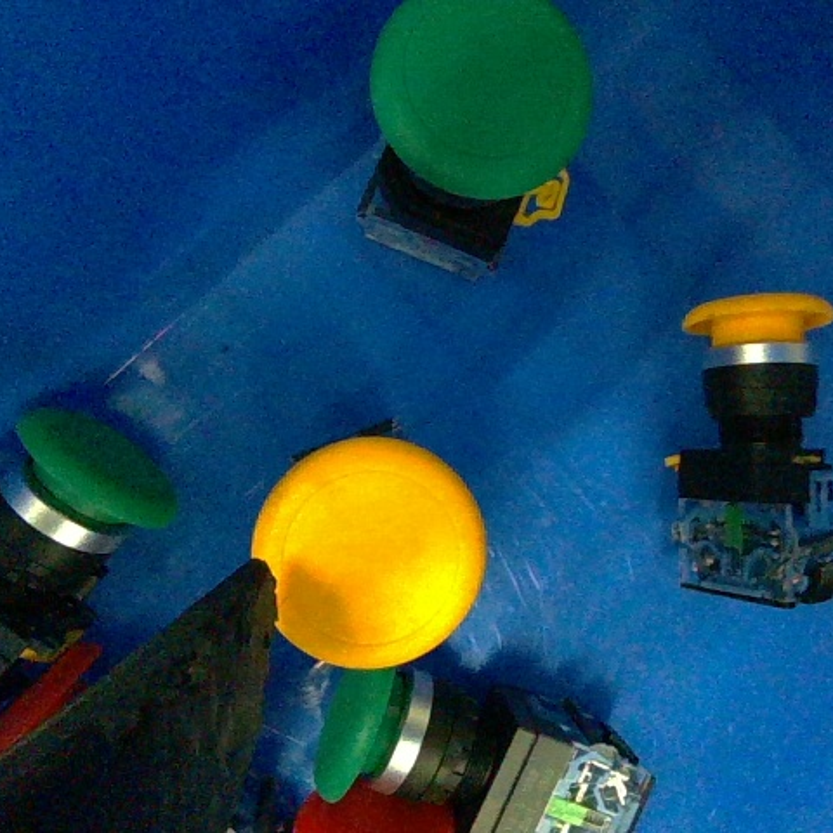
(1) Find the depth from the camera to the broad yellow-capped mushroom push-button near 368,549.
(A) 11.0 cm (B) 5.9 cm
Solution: (A) 11.0 cm
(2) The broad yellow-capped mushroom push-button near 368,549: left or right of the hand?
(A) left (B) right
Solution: (A) left
